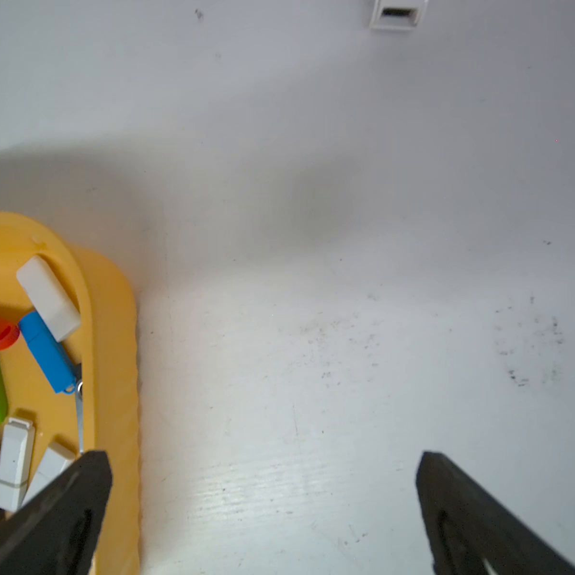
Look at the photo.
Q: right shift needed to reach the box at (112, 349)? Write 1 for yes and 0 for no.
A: 0
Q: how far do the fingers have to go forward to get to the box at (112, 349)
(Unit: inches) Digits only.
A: 2.8
